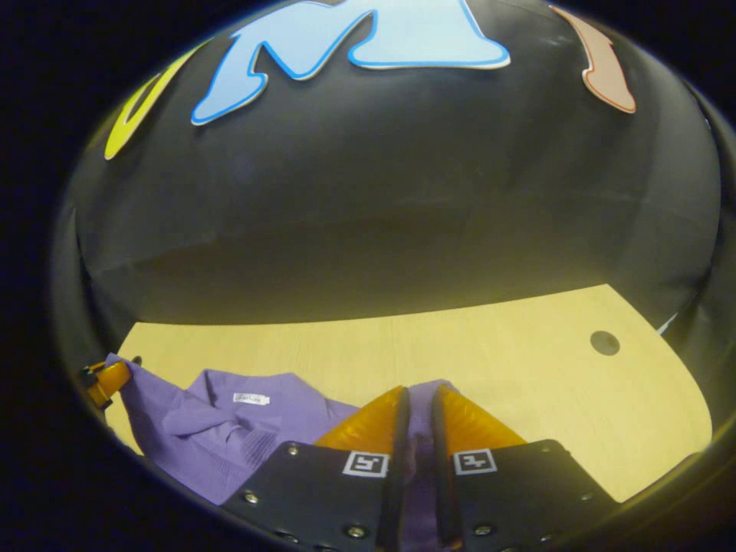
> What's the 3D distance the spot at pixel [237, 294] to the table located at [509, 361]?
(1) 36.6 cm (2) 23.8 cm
(1)
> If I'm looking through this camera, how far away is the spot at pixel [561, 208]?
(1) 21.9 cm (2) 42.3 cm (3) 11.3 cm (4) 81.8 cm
(1)
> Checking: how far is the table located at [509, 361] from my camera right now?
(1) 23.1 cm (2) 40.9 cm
(1)
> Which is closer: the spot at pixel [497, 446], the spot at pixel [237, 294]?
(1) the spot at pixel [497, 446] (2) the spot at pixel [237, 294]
(1)
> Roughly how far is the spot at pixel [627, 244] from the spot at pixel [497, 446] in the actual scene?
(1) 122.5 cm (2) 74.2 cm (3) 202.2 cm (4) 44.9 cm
(4)
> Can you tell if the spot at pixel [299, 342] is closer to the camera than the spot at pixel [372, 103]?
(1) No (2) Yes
(1)
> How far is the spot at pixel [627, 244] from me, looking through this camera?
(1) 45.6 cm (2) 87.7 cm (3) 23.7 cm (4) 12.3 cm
(3)
